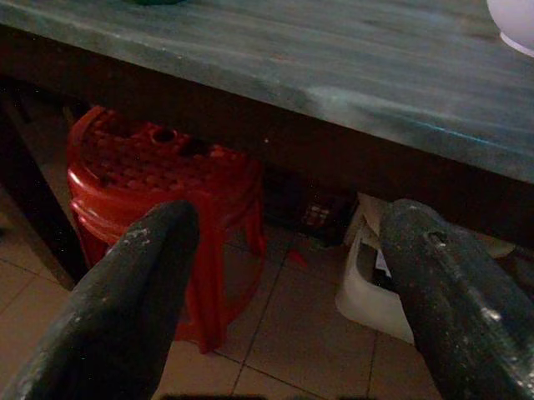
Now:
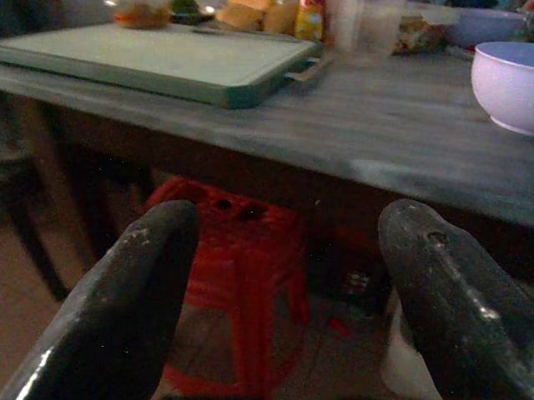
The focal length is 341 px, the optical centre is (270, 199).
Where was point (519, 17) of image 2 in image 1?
out of view
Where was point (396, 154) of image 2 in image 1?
[370, 79]
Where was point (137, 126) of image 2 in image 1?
[6, 26]
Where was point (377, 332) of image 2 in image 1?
[334, 263]
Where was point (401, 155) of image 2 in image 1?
[377, 81]
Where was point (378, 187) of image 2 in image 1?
[343, 125]
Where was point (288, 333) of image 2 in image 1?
[245, 268]
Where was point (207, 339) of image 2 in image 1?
hidden
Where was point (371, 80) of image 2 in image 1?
out of view
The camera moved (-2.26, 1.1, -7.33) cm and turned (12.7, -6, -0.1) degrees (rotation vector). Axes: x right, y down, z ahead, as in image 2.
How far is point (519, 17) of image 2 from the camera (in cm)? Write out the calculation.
Match in image 1: out of view, so can't triangulate
Depth by eye ≈ 57.9 cm
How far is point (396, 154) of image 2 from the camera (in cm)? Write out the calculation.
Match in image 1: (370, 79)
Lens distortion: small
Without the rotation = (370, 79) rotated by (-12.7, 6, 0.1) degrees = (404, 157)
Parallax in x = 404 − 396 = 8 px, too small to triangulate
Depth by eye ≈ 28.0 cm
